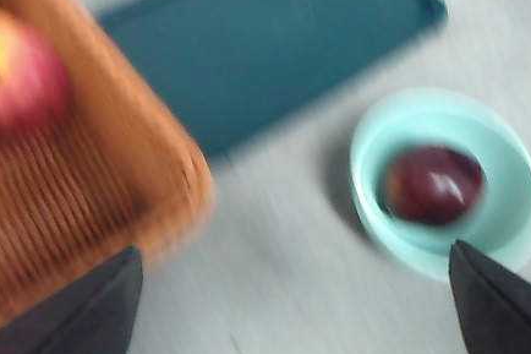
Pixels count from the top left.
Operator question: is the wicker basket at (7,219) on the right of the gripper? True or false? False.
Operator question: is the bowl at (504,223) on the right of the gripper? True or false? True.
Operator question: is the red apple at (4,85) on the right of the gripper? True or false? False.
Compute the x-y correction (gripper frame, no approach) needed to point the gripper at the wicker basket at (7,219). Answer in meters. Left by 0.18 m, down by 0.10 m.
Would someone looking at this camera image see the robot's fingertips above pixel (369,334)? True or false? True.
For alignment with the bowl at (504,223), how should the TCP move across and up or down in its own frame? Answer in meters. Right by 0.13 m, down by 0.11 m.
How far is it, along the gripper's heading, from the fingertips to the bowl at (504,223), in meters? 0.20 m.
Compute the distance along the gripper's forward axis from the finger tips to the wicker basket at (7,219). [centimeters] 19 cm.
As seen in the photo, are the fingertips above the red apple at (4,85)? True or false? False.
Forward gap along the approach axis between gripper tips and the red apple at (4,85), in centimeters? 19 cm.
